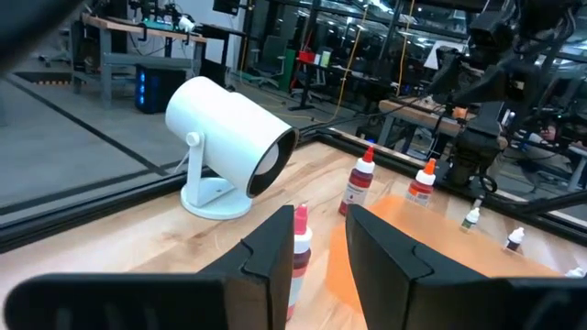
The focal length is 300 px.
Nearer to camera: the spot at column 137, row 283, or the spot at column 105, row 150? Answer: spot at column 137, row 283
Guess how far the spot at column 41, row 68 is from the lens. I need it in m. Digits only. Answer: 3.52
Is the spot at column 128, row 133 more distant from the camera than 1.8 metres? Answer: Yep
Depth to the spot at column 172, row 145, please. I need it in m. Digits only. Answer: 2.73
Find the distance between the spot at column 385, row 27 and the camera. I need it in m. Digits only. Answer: 3.83
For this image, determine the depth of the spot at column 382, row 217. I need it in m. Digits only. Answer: 0.43
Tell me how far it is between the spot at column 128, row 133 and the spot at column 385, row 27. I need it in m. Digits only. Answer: 3.29
